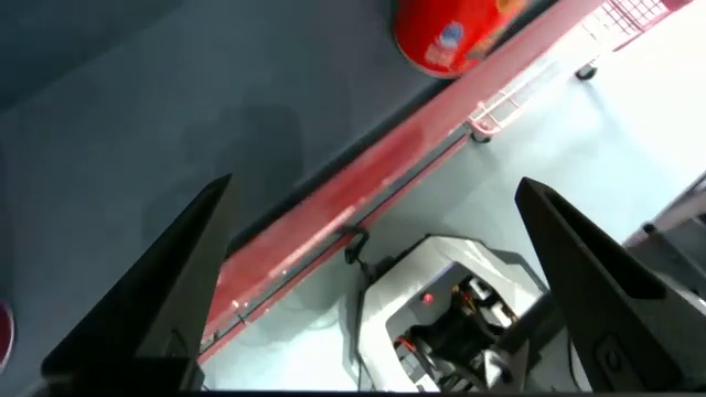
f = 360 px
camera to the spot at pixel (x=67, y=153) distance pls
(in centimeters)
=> ~20 cm
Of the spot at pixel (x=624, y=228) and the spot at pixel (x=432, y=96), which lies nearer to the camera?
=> the spot at pixel (x=432, y=96)
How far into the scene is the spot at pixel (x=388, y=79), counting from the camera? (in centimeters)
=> ~23 cm
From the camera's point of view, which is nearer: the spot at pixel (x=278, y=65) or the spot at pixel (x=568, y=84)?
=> the spot at pixel (x=278, y=65)
